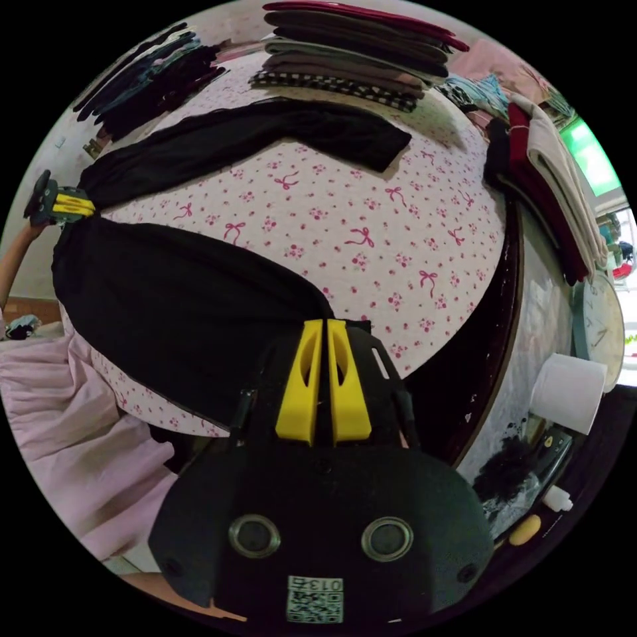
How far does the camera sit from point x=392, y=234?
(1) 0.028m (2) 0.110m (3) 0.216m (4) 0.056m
3
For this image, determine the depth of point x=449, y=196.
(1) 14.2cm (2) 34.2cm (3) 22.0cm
3
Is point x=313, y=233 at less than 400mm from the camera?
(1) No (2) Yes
2
